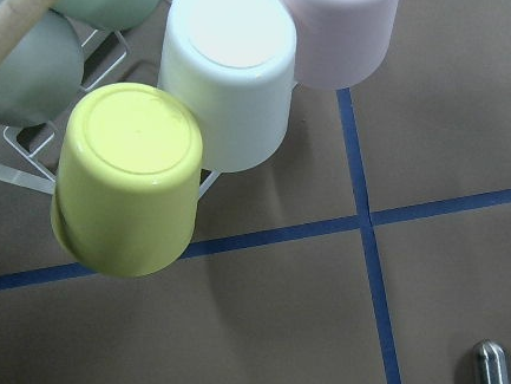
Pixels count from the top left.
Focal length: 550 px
From where the picture was taken, the cup @ (128, 177) is about 23cm away.
From one end to the other, the cup @ (128, 177) is roughly 10cm.
